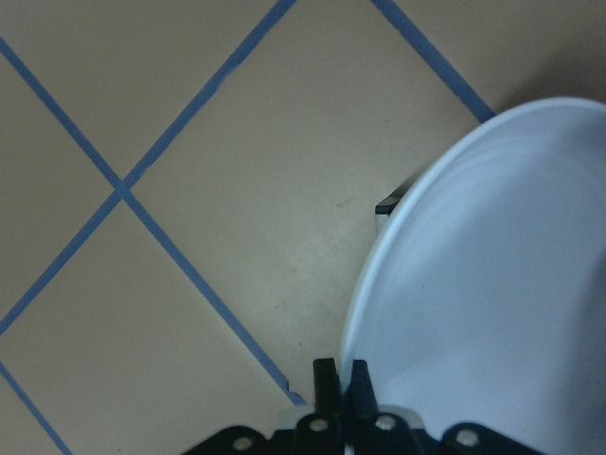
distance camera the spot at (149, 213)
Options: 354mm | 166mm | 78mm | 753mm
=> 354mm
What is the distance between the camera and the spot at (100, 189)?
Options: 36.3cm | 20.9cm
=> 36.3cm
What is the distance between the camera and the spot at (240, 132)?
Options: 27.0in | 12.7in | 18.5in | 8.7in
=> 12.7in
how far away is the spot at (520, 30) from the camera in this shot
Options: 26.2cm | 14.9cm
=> 26.2cm
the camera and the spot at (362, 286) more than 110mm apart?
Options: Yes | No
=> Yes
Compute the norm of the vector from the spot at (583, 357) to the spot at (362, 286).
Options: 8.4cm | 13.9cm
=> 13.9cm
